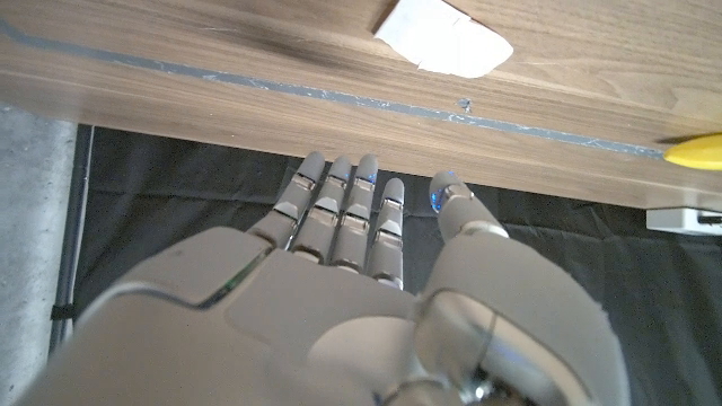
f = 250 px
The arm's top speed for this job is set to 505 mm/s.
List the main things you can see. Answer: Robot hand, wooden surface, grey strip, flat white item, yellow object, dark cloth, white box-like item
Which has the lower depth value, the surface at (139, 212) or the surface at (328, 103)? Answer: The surface at (328, 103) is closer to the camera.
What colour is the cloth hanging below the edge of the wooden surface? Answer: The cloth is black.
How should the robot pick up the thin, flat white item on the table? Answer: It should pinch the item gently by an edge between the thumb and a finger so it doesn't crumple or tear.
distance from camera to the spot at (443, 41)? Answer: The depth is 0.176 meters.
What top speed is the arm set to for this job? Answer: The arm's top speed is set to 505 mm/s.
